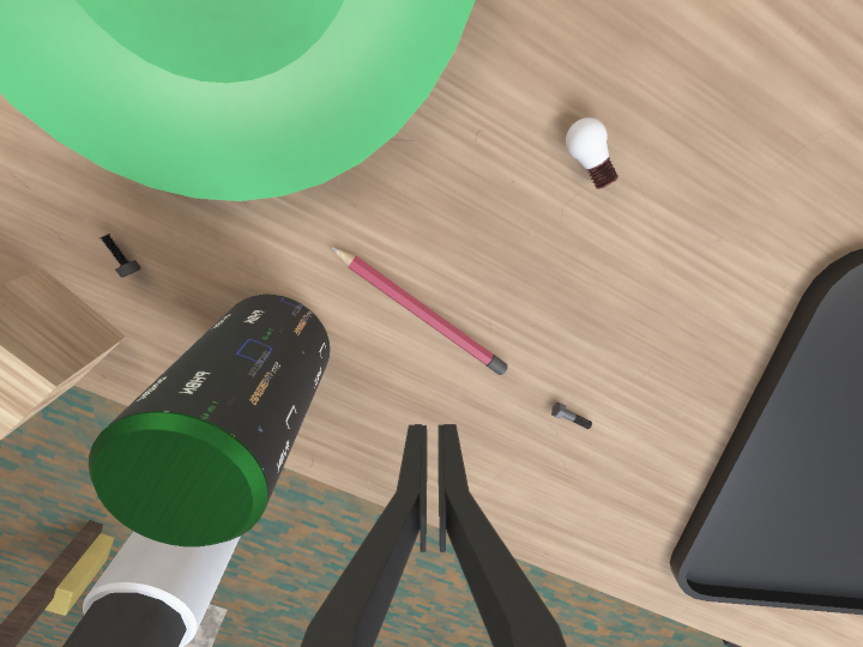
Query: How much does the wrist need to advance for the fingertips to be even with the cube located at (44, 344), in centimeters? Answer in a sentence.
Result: Moving straight along its axis, the tool tip reaches the level of the cube located at (44, 344) after 8.9cm.
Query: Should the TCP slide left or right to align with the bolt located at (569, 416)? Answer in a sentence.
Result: Aligning the TCP with the bolt located at (569, 416) requires a shift to the right.
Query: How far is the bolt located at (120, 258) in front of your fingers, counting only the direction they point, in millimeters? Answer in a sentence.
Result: Along the gripper's pointing direction, the bolt located at (120, 258) lies ahead of the fingertips by 122mm.
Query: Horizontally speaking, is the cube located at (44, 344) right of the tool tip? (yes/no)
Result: no
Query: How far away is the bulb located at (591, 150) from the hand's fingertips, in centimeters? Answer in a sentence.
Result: The straight-line distance between the gripper tips and the bulb located at (591, 150) is 15.7cm.
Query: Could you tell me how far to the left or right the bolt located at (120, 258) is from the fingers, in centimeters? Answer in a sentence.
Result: In the left-right direction, the bolt located at (120, 258) is displaced from the claw by 17.2cm left.
